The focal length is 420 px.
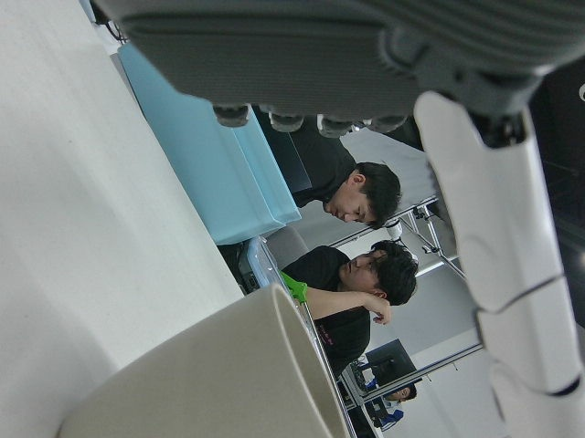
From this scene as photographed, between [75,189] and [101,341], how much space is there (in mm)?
106

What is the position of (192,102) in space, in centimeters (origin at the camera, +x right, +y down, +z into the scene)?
(-13.6, -15.4, 56.8)

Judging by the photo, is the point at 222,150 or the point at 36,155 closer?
the point at 36,155

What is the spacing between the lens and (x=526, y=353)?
0.08m

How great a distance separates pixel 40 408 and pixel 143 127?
0.37 metres

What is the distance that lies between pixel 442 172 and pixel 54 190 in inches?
9.64

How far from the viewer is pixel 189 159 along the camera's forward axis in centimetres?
56.7

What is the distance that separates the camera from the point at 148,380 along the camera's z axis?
16.9cm

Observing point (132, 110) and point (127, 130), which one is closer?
point (127, 130)

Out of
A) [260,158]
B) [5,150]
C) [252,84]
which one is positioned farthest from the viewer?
[260,158]

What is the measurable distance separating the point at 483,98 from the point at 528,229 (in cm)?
2.5

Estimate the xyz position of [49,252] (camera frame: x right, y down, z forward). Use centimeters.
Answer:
(-13.0, 1.9, 22.4)

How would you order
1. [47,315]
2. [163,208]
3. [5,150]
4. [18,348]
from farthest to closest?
[163,208] → [5,150] → [47,315] → [18,348]

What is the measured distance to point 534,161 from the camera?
0.241 ft

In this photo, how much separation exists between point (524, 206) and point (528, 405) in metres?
0.04

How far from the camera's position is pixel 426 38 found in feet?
0.21

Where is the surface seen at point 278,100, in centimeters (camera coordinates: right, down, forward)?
(-0.3, -2.5, 9.1)

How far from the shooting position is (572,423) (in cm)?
8.5

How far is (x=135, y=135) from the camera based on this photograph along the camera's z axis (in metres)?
0.45

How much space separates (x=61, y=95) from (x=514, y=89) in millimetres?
339

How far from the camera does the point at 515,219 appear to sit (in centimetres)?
7.5

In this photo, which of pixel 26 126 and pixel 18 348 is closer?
pixel 18 348

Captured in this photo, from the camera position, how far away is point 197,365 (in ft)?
0.54
